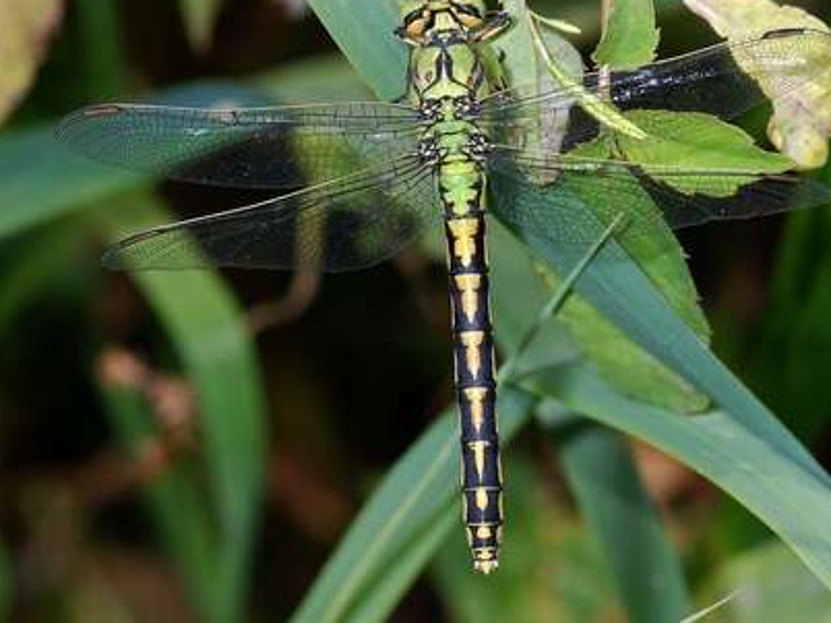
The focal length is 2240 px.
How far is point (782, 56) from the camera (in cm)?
17.7
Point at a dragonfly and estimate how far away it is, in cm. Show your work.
Location: (449, 176)
Endpoints: (108, 251), (827, 77)
Apparent size = sqrt((827 - 108)^2 + (251 - 77)^2) = 740 px
True size: about 6.8 cm
Depth = focal length * true size / apparent size = 2240 * 6.8 / 740 = 20.6 cm
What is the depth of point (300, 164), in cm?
21.4
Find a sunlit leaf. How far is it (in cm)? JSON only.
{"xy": [790, 106], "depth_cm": 17.7}
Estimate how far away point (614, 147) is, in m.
0.18
